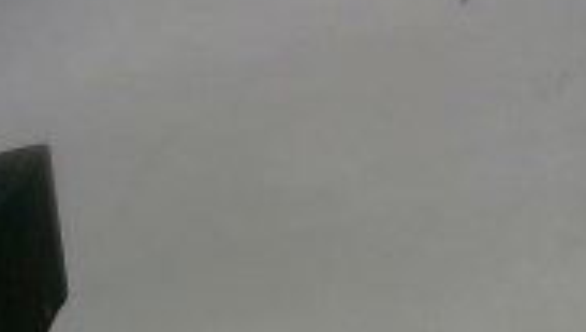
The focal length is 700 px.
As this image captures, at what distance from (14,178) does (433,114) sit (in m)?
0.178

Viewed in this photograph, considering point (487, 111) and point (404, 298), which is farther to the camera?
point (404, 298)

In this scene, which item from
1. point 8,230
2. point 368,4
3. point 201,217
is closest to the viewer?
point 8,230

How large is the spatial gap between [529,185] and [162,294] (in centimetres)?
14.0

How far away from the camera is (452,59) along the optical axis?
23.6cm

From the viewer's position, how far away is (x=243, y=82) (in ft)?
0.785

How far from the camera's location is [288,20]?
23.3 centimetres

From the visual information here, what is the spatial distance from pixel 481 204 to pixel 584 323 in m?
0.065

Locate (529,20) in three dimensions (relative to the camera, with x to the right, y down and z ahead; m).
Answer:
(0.080, -0.049, 0.232)

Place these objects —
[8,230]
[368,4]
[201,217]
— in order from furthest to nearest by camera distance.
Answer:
[201,217] > [368,4] > [8,230]

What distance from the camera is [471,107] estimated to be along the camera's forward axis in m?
0.241

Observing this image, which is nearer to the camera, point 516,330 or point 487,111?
point 487,111

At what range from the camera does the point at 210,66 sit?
23.8 cm

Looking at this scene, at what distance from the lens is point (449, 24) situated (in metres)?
0.232

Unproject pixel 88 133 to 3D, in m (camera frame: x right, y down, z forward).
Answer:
(-0.071, -0.011, 0.245)

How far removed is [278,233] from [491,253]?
78mm

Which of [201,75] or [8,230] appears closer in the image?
[8,230]

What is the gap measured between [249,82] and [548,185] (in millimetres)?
113

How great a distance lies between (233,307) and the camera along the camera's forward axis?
26.5cm

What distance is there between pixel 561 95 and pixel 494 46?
3.0 cm

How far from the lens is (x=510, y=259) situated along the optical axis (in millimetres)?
259

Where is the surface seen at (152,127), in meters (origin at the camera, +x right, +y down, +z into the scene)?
(-0.049, -0.014, 0.244)

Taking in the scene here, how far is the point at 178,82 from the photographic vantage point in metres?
0.239
